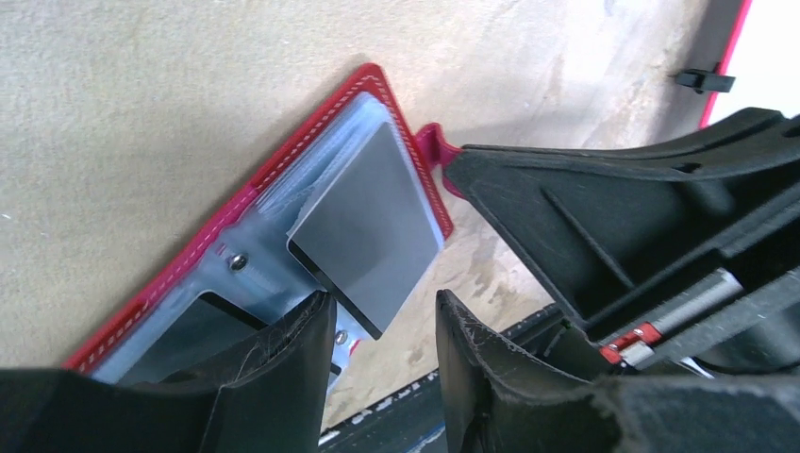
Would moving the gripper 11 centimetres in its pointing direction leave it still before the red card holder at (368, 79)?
no
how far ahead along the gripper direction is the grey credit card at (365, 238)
The axial distance from the jaws to the grey credit card at (365, 238) is 23 millimetres.
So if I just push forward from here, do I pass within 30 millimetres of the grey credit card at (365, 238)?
yes
